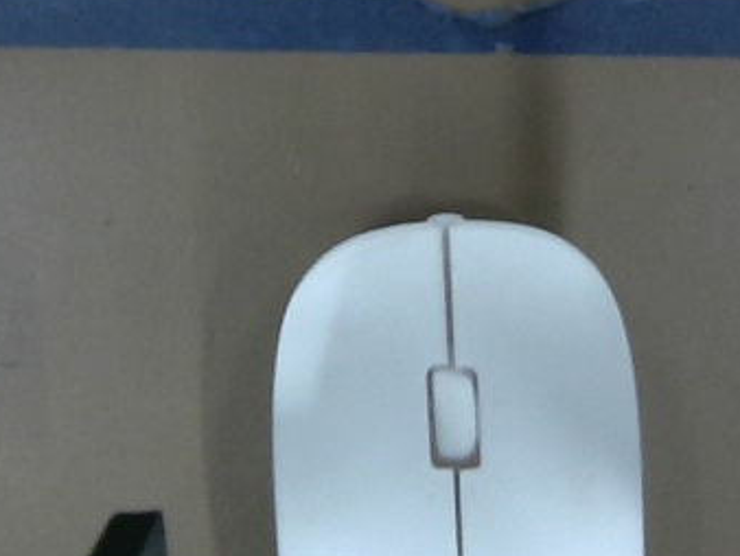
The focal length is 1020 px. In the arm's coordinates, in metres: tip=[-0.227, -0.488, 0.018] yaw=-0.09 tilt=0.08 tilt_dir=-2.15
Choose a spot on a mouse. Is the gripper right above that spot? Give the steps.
Mouse: at (456, 458)
Where the gripper would land: (469, 528)
Offset right in the image ~ -0.002 m
Offset up in the image ~ 0.013 m
Image right, in the arm's axes = (cos(yaw), sin(yaw)) = (cos(-0.09), sin(-0.09)) = (0.996, -0.090)
Image up, in the arm's axes = (-sin(yaw), cos(yaw)) = (0.090, 0.996)
Move = offset right * image right + offset up * image up = -0.002 * (0.996, -0.090) + 0.013 * (0.090, 0.996) = (-0.001, 0.013) m
Target = tip + move = (-0.227, -0.488) + (-0.001, 0.013) = (-0.228, -0.475) m
Length of the move = sqrt((-0.001)**2 + 0.013**2) = 0.013 m
Lined up (within 0.02 m)? 0.013 < 0.02, so yes
